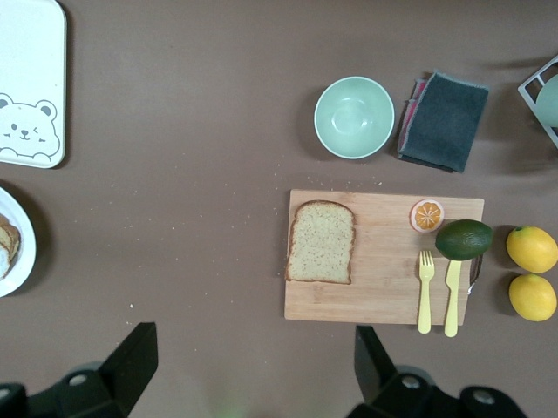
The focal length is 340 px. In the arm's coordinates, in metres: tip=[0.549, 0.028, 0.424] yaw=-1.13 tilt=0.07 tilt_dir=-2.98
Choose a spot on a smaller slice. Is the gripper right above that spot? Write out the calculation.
Smaller slice: at (323, 228)
Spot straight below the gripper: (276, 201)
Offset right in the image ≈ 0.078 m
Offset up in the image ≈ -0.046 m
Image right, in the arm's axes = (cos(yaw), sin(yaw)) = (cos(-1.13), sin(-1.13)) = (0.427, -0.904)
Image up, in the arm's axes = (-sin(yaw), cos(yaw)) = (0.904, 0.427)
Move = offset right × image right + offset up × image up = 0.078 × (0.427, -0.904) + (-0.046) × (0.904, 0.427) = (-0.008, -0.090) m
Goal = tip + move = (0.549, 0.028) + (-0.008, -0.090) = (0.541, -0.062) m
Length of the move = √((-0.008)² + (-0.090)²) = 0.090 m
Lined up (within 0.02 m)? 0.090 ≥ 0.02, so no
